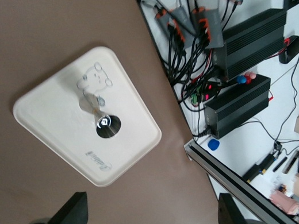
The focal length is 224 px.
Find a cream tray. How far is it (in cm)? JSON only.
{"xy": [50, 111], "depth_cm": 43.2}
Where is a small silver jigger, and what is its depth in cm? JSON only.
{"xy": [106, 126], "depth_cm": 38.0}
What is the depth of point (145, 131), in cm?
59.0
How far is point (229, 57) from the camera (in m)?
0.572
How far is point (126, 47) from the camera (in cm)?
46.4
